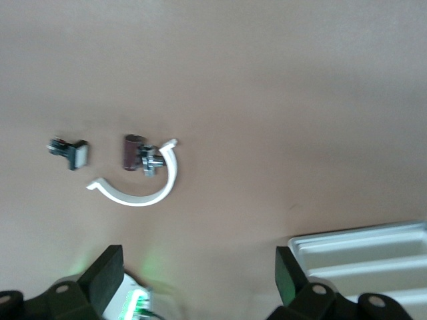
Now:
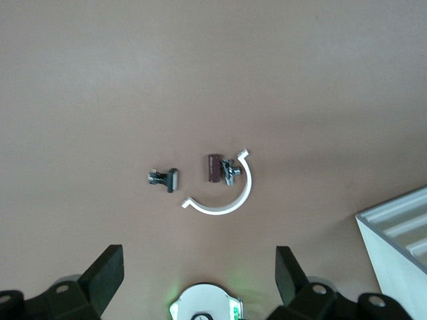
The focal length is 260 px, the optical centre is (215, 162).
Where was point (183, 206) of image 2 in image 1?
[89, 188]
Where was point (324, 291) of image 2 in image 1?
on the gripper
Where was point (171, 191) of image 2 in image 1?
[74, 168]
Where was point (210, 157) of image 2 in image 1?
[126, 139]
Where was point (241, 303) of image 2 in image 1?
[150, 293]
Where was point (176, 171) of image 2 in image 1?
[85, 144]
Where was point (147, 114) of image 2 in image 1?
[49, 63]
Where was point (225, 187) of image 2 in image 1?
[143, 176]
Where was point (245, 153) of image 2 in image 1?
[172, 144]
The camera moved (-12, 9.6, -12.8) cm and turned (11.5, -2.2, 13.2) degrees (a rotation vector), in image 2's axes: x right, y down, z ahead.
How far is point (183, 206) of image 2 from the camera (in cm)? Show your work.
Same point in image 1: (89, 188)
Lens distortion: small
Corrected for the turn = (89, 188) rotated by (-11.5, 2.2, -13.2) degrees = (110, 270)
Disparity in x = 110 − 183 = -73 px
Pixels from centre = 110 − 215 = -105 px
Depth = (focal length × move right − pixels from centre × move ahead) / disparity = (260 × (-12) − (-105) × (-12.8)) / (-73) = (-3120 − 1344) / (-73) = -4464 / (-73) = 61.2 cm
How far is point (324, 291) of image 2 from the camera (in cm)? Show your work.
Same point in image 1: it moves with the camera, so can't triangulate
Estimated depth ≈ 10.3 cm
